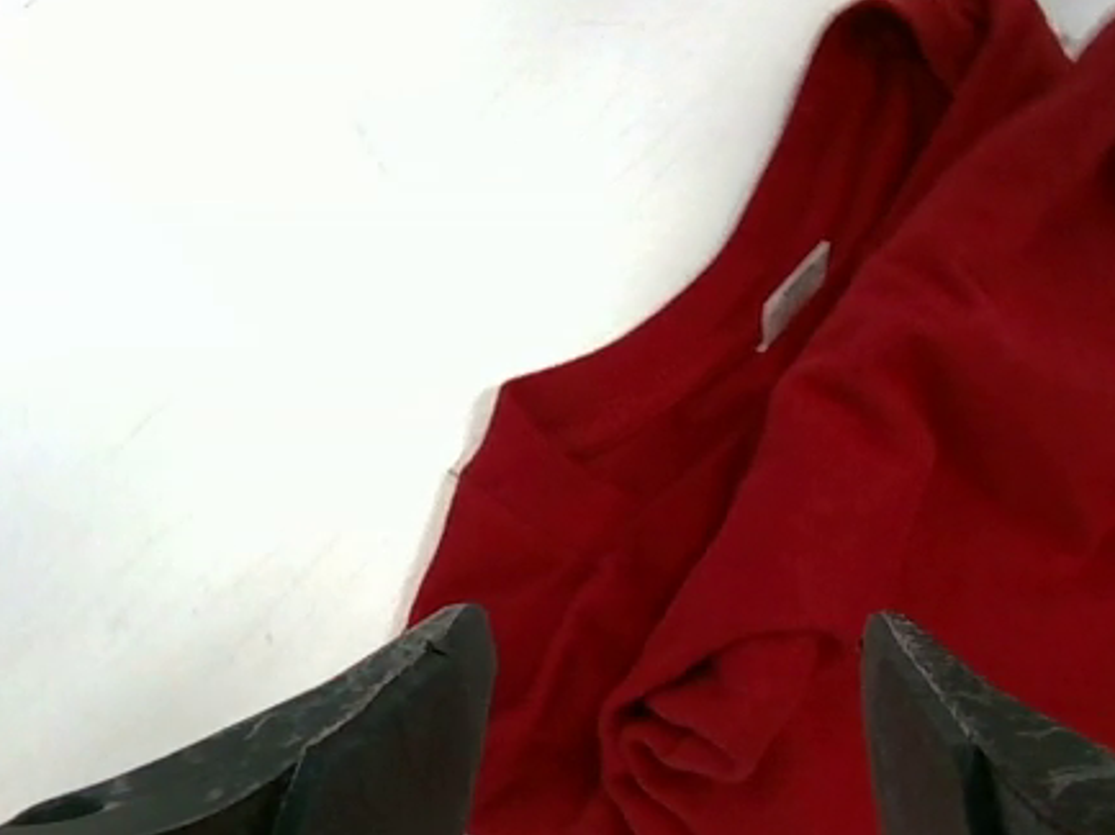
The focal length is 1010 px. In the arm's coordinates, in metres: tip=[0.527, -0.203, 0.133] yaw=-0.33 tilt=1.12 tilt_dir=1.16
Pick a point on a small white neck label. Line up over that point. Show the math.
Small white neck label: at (795, 294)
Going straight down, the gripper lands at: (636, 669)
Error right in the image ≈ 0.042 m
Error up in the image ≈ 0.101 m
Image right, in the arm's axes = (cos(yaw), sin(yaw)) = (cos(-0.33), sin(-0.33)) = (0.946, -0.324)
Image up, in the arm's axes = (-sin(yaw), cos(yaw)) = (0.324, 0.946)
Move = error right × image right + error up × image up = 0.042 × (0.946, -0.324) + 0.101 × (0.324, 0.946) = (0.072, 0.082) m
Target = tip + move = (0.527, -0.203) + (0.072, 0.082) = (0.599, -0.121) m
Distance to move = √(0.072² + 0.082²) = 0.109 m
Lined up before the move (within 0.02 m)? 0.109 ≥ 0.02, so no
